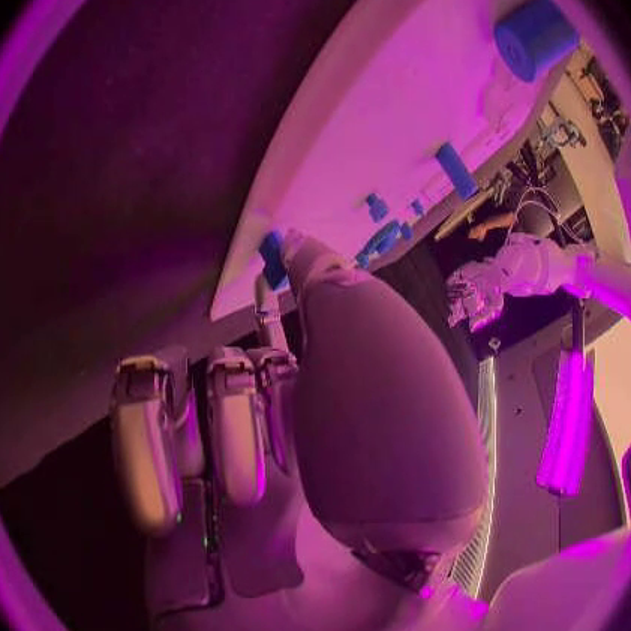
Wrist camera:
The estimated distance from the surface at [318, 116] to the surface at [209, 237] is 0.08 meters.
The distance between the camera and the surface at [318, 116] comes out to 0.06 meters.
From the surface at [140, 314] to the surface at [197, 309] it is 0.05 meters.
